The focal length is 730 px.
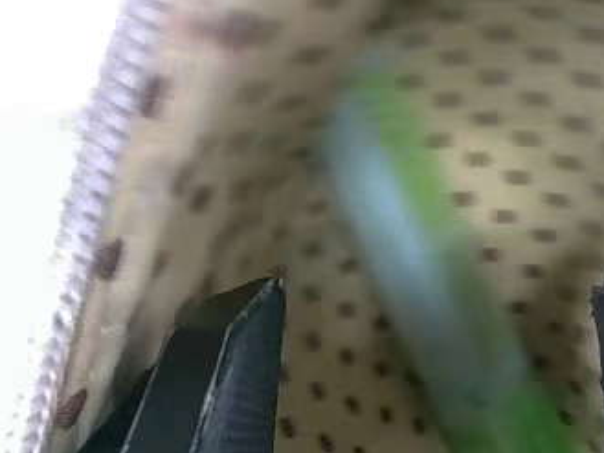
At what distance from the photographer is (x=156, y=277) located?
2.94 inches

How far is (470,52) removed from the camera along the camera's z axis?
13.1 cm

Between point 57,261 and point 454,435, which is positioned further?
point 454,435

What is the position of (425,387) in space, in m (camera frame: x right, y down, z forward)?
(0.026, 0.035, 0.153)

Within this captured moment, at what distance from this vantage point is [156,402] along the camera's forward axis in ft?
0.228

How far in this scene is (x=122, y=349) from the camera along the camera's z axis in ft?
0.230

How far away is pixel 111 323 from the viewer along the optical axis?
0.221ft

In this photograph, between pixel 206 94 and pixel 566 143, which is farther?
pixel 566 143

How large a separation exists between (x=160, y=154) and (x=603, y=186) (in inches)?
3.83

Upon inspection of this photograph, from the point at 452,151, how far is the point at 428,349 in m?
0.042

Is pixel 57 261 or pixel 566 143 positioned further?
pixel 566 143

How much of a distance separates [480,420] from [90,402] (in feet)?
0.344

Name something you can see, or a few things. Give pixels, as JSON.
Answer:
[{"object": "light green marker", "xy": [461, 356]}]

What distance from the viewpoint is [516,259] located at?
0.149 m

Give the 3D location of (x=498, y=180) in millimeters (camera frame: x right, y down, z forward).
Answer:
(40, -9, 145)

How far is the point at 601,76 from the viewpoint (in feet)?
0.399

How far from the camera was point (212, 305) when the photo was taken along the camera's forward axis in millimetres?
85
